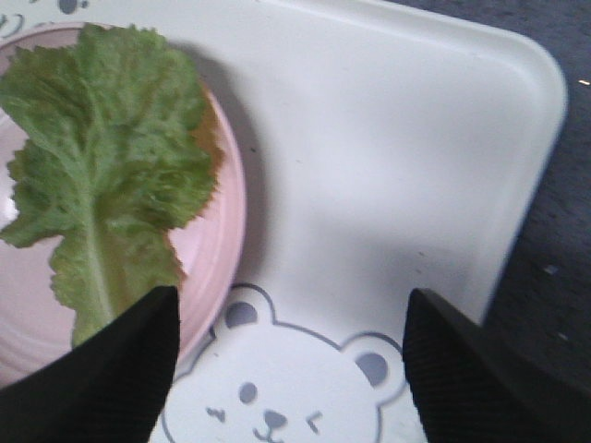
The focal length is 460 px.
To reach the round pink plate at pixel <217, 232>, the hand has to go left.
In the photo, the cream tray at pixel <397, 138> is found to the right of the gripper.
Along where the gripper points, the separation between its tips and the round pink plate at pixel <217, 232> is 11.7 centimeters.
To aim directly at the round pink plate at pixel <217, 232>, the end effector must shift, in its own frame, down.
